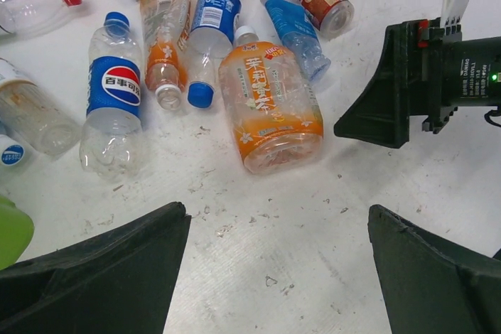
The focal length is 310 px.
> How far is the Pepsi bottle at pixel (114,86) from the end effector fingertips (centimetres)?
31 centimetres.
> I want to know the distance between the gripper fingertips and the orange bottle at pixel (271,103). Measure in centimetres.
22 centimetres.
